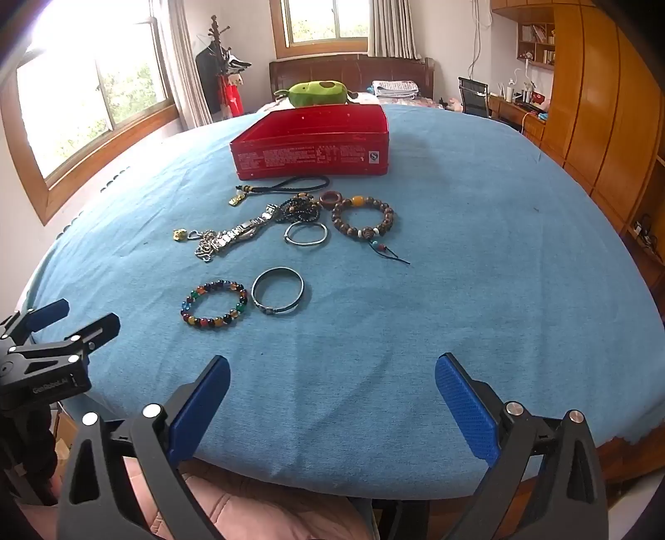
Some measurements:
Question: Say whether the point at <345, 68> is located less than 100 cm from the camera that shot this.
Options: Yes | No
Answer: No

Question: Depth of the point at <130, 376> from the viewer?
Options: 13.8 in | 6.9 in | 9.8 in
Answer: 6.9 in

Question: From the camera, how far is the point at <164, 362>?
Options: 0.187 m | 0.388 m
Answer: 0.187 m

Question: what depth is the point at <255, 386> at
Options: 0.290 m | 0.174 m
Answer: 0.174 m

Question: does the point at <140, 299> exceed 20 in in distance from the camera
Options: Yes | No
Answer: No

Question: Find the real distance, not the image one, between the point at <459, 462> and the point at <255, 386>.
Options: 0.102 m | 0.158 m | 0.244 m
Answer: 0.158 m

